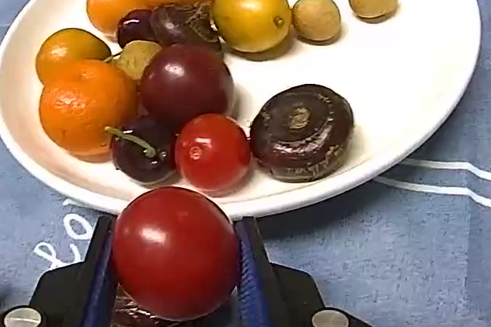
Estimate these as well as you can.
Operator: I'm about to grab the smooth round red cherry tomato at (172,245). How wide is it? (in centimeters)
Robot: Looks like 2.9 centimeters.
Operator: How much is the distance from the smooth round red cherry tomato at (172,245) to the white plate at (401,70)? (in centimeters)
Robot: roughly 15.5 centimeters
